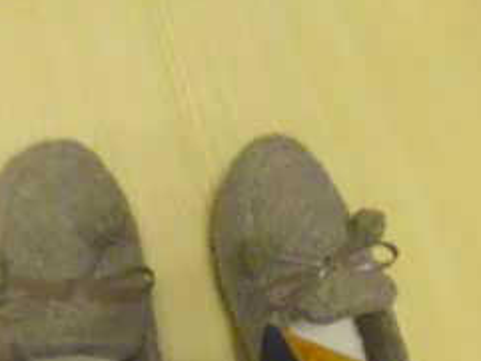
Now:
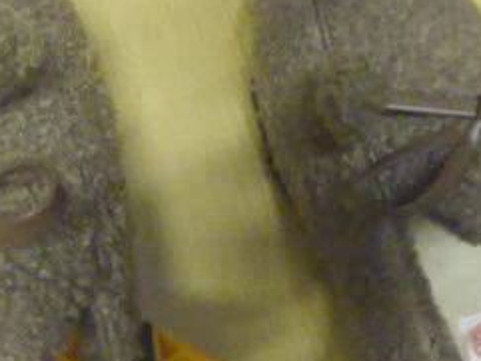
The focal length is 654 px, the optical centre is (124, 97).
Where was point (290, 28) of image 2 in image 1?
[236, 214]
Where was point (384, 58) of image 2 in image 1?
[283, 234]
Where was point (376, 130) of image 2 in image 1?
[273, 269]
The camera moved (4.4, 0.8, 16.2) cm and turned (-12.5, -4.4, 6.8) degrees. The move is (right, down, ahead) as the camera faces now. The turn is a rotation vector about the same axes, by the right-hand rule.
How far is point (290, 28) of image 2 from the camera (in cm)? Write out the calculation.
In image 1: (236, 214)
Lens distortion: too large to triangulate
Depth ≈ 17.4 cm
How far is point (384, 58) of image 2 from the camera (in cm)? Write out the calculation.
In image 1: (283, 234)
Lens distortion: too large to triangulate
Depth ≈ 15.2 cm
